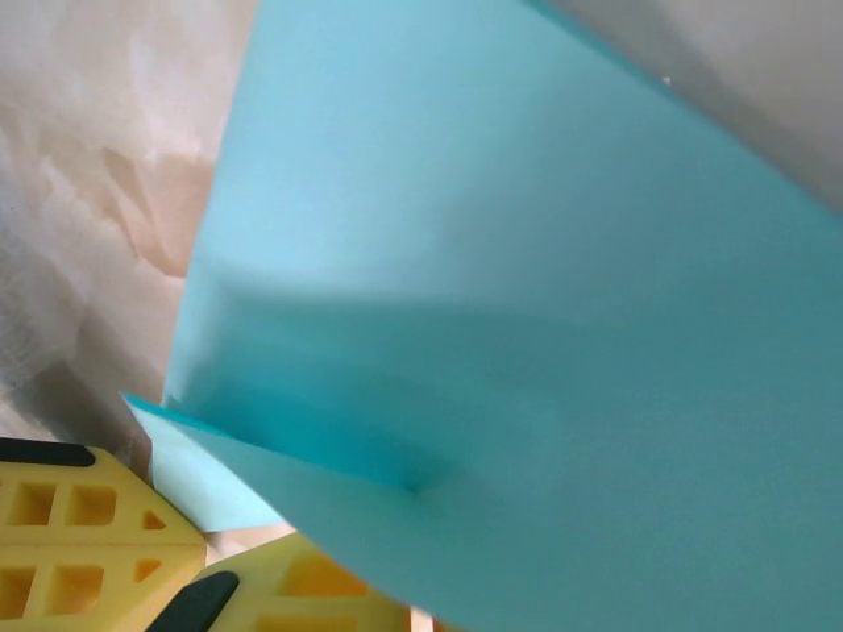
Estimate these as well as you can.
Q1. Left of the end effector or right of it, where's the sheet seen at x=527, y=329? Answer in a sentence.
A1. The lateral correction needed for the sheet seen at x=527, y=329 is to the right.

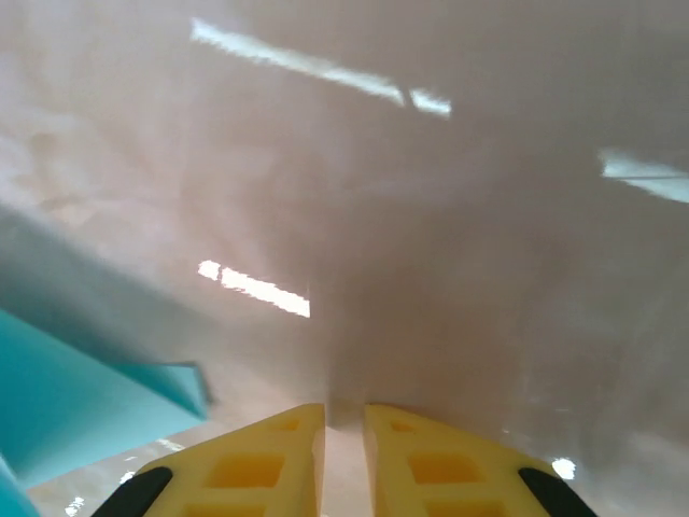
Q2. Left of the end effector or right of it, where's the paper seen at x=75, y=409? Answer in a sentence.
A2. The lateral correction needed for the paper seen at x=75, y=409 is to the left.

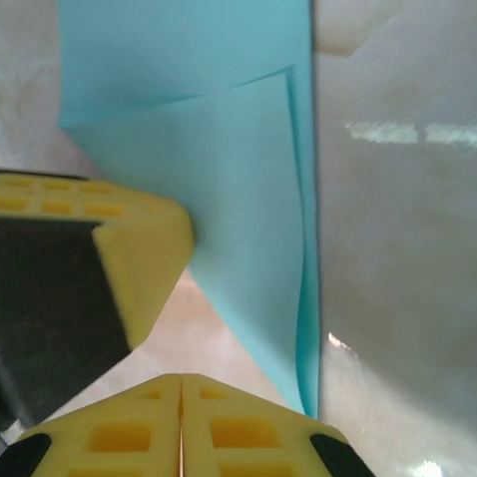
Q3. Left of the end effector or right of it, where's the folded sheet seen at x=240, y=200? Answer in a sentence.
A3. The lateral correction needed for the folded sheet seen at x=240, y=200 is to the right.

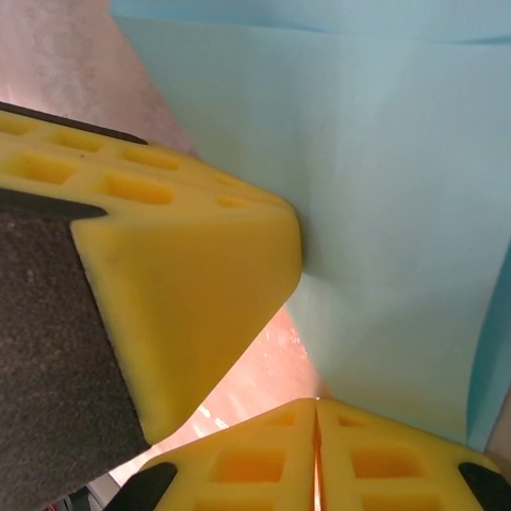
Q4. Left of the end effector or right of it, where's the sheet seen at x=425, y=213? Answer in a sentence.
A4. The lateral correction needed for the sheet seen at x=425, y=213 is to the right.

